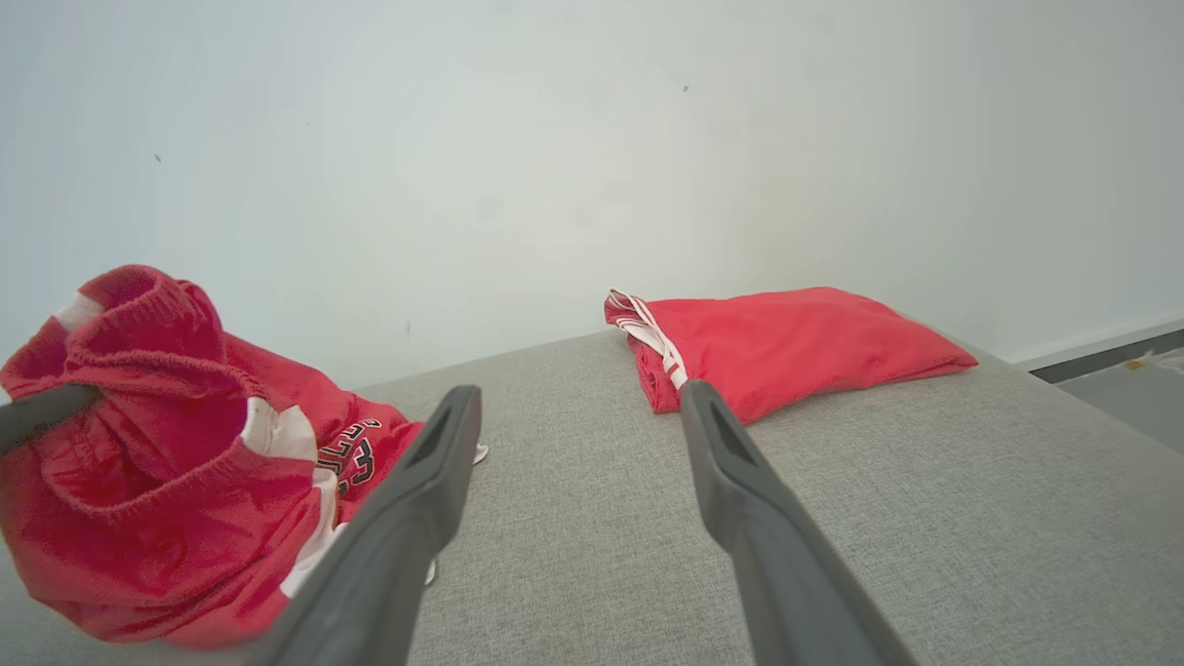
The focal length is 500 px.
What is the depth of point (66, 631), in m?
0.243
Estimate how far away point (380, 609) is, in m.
0.064
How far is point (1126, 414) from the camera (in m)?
0.701
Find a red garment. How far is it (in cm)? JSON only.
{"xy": [788, 345], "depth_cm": 33.3}
